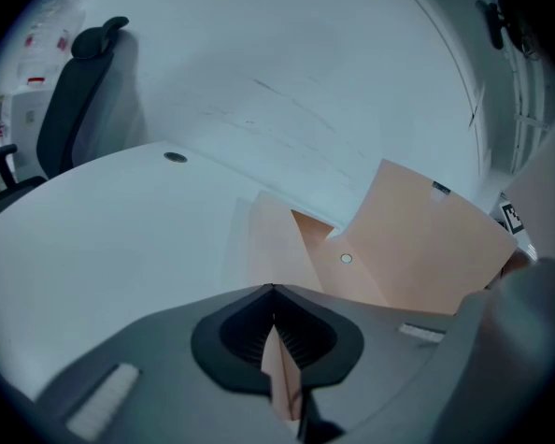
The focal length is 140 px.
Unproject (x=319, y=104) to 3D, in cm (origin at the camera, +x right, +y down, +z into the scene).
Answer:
(14.9, -41.2, 39.5)

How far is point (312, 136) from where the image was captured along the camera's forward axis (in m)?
0.461

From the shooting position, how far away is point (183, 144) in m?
0.402

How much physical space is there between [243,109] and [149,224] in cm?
44.3

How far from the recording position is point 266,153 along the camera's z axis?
1.560 ft

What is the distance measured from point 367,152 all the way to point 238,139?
21.02 inches

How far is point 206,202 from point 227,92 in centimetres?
38.6

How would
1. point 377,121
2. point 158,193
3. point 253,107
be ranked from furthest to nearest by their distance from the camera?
point 377,121 > point 253,107 > point 158,193

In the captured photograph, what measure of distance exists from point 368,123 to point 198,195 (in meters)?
0.662

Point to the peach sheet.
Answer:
[424, 252]

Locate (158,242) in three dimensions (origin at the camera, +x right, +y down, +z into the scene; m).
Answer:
(-0.155, 0.028, 0.149)

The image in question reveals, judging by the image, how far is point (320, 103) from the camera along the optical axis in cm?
39.3

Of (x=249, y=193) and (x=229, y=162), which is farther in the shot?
(x=229, y=162)

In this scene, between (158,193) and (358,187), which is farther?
(358,187)

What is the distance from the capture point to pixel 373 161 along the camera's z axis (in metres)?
0.539

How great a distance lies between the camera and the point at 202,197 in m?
0.271

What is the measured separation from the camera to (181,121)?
0.358 meters

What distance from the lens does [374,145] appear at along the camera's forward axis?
0.497 m
